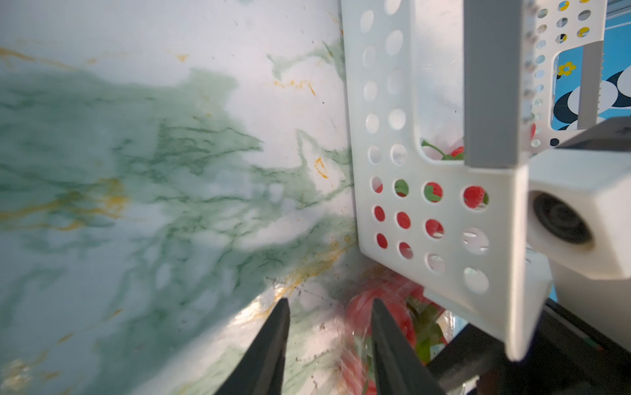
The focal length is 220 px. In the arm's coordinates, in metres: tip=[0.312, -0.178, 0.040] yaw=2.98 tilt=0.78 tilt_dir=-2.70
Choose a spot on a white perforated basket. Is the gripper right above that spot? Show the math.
White perforated basket: pixel (444, 239)
Spot straight below the gripper: (292, 287)
Gap right in the picture: about 0.039 m
Gap up in the picture: about 0.030 m
Picture right, in the arm's axes = (cos(yaw), sin(yaw)) = (cos(2.98), sin(2.98)) = (-0.987, 0.161)
Picture up, in the arm's axes = (-sin(yaw), cos(yaw)) = (-0.161, -0.987)
Move = gap right * picture right + gap up * picture up = 0.039 * (-0.987, 0.161) + 0.030 * (-0.161, -0.987) = (-0.043, -0.023) m
New position = tip + move = (0.312, -0.178) + (-0.043, -0.023) = (0.269, -0.201) m
Distance to move = sqrt((-0.043)^2 + (-0.023)^2) = 0.049 m
Lined up (within 0.02 m)? 0.049 >= 0.02, so no
